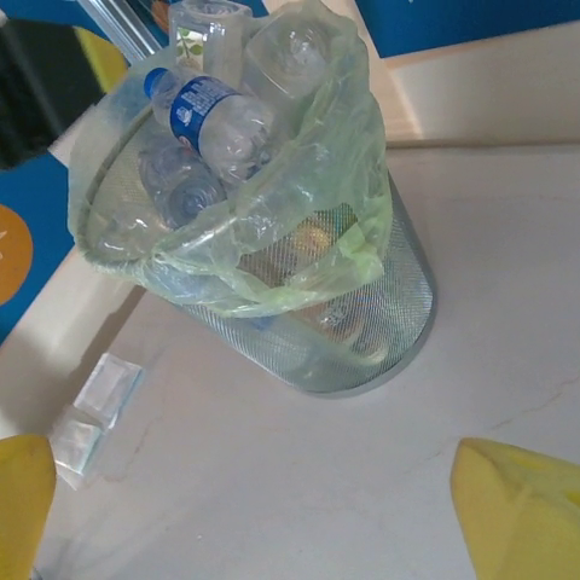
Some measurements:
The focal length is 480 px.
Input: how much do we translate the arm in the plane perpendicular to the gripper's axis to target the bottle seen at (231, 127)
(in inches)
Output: Left: 0.6 in, then up: 1.0 in.
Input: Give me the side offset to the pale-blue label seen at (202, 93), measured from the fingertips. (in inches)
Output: Left: 1.4 in.
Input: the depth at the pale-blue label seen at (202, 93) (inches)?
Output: About 13.4 in.
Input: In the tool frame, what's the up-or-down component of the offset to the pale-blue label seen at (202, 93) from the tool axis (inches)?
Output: Up: 1.8 in.
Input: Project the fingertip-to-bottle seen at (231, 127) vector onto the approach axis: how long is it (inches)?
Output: About 11.0 in.
